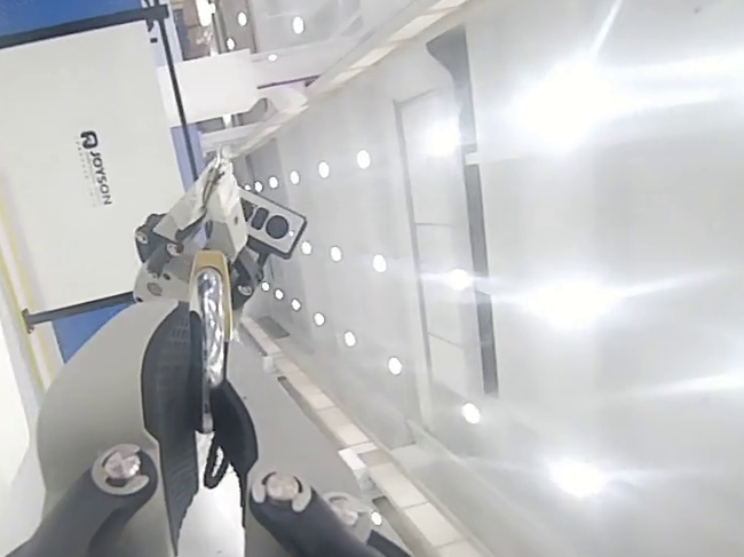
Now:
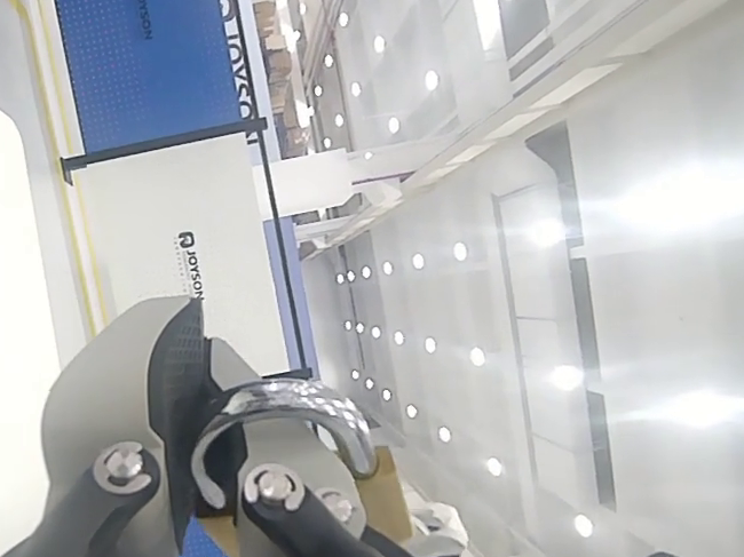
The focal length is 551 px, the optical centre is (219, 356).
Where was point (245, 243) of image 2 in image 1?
[152, 144]
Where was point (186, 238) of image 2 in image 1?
[88, 138]
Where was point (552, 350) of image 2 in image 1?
[447, 255]
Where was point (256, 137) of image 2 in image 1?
[159, 34]
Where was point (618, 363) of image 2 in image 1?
[505, 264]
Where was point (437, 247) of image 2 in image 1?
[342, 155]
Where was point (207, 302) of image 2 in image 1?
[116, 206]
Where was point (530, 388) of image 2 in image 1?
[427, 291]
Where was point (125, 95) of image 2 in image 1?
out of view
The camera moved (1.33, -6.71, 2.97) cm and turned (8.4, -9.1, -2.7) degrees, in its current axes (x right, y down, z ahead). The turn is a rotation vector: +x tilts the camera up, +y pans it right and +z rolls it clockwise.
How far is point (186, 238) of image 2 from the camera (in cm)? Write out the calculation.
Match in image 1: (88, 138)
Lens distortion: small
Without the rotation = (88, 138) rotated by (-8.4, 9.1, 2.7) degrees = (190, 227)
Parallax in y = 227 - 238 = -11 px
Pixels from centre = 227 - 356 = -129 px
Depth = (focal length * move down - pixels from centre * move ahead) / parallax = (551 * (-6.71) - (-129) * 2.97) / (-11) = (-3697.21 - (-383.13)) / (-11) = -3314.08 / (-11) = 301.3 cm
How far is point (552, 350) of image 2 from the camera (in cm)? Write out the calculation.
Match in image 1: (447, 255)
Lens distortion: small
Without the rotation = (447, 255) rotated by (-8.4, 9.1, 2.7) degrees = (556, 346)
Parallax in x = 556 - 552 = 4 px, too small to triangulate
Depth by eye: about 467.3 cm
